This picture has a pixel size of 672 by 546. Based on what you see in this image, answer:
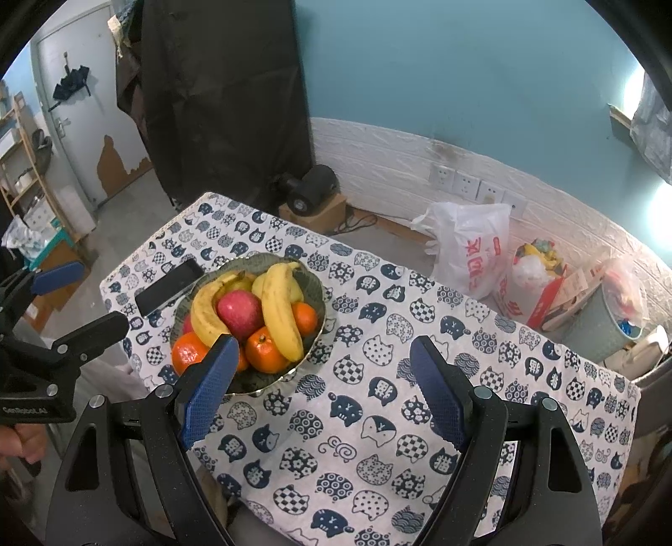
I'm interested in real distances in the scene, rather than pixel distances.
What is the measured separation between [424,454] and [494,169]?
0.750 m

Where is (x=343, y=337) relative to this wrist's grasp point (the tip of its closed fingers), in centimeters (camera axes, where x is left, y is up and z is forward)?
(-2.5, -5.2, 21.4)

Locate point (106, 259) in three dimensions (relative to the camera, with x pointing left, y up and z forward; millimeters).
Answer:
(1352, 79, 1179)

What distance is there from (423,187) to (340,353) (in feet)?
2.340

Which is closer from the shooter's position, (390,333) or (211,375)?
(211,375)

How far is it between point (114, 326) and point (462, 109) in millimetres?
841

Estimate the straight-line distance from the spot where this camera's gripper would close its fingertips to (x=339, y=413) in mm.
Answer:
195

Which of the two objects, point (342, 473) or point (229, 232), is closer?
point (342, 473)

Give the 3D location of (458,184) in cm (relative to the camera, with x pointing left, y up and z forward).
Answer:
(-43.3, 28.4, 72.3)

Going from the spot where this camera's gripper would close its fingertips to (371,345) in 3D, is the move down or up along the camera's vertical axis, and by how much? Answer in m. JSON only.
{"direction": "down", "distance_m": 0.058}

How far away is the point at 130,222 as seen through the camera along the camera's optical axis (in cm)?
141.8

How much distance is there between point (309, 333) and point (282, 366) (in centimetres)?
5.6

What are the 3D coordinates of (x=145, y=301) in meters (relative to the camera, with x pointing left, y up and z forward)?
(0.358, -0.059, 0.428)

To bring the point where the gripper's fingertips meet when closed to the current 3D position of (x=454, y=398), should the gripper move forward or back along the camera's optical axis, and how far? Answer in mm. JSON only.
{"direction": "back", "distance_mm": 59}

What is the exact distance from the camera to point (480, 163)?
63.0cm

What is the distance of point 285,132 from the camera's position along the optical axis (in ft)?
2.765

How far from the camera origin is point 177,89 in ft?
1.626

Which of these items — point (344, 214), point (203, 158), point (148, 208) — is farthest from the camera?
point (148, 208)

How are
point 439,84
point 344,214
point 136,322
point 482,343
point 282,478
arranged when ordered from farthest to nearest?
point 344,214 > point 439,84 > point 136,322 > point 482,343 > point 282,478

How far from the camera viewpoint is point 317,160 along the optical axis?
3.393 ft

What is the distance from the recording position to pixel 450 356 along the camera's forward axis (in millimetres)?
316

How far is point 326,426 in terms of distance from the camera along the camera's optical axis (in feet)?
0.870

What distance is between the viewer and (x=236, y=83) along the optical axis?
0.584m

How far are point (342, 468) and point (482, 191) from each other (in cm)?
81.2

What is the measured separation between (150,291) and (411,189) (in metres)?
0.852

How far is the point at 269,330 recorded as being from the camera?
0.965 feet

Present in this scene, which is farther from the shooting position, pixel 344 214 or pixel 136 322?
pixel 344 214
